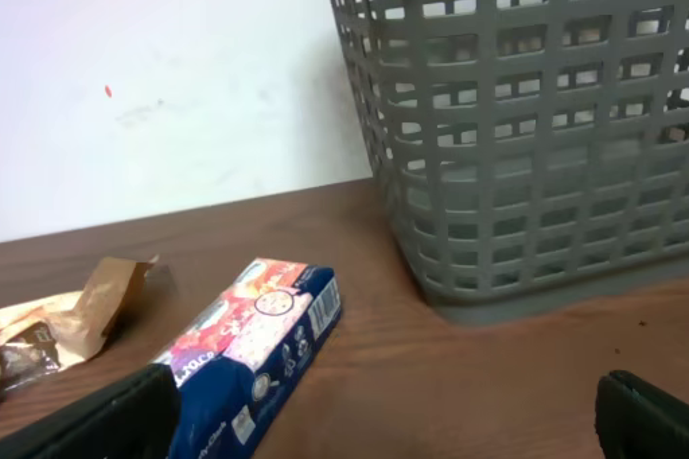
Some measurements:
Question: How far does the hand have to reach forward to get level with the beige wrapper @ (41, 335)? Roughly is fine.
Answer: 21 cm or so.

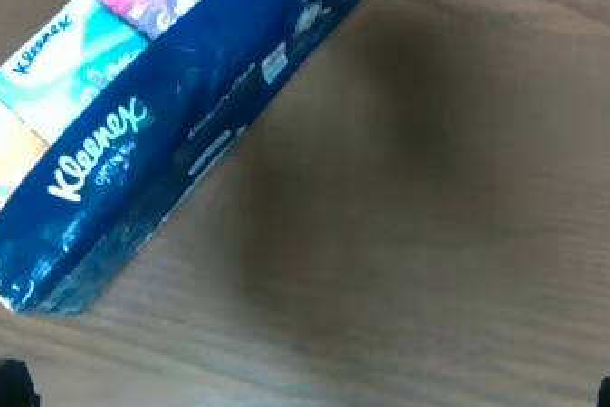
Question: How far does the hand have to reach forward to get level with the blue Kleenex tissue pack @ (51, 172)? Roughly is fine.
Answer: 12 cm or so.

